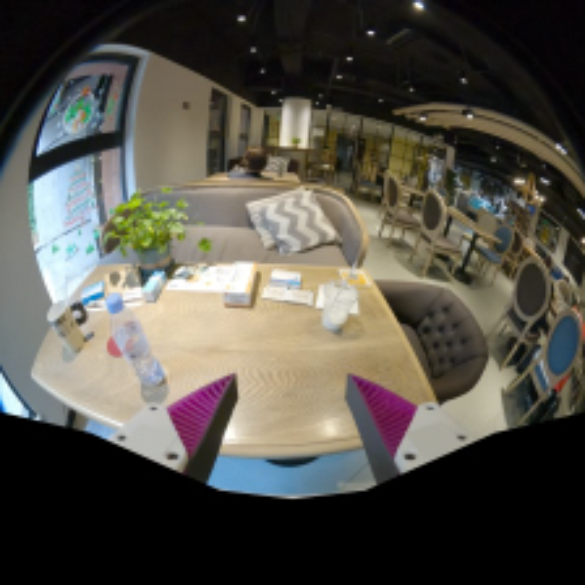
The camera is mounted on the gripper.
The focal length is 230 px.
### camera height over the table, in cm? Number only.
41.8

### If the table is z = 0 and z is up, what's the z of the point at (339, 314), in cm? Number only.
5.1

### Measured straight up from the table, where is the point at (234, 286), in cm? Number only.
5.1

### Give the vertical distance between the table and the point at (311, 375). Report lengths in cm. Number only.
0.0

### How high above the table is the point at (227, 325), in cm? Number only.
0.0

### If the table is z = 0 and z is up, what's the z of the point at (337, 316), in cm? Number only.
4.4

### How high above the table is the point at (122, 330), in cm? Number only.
16.9

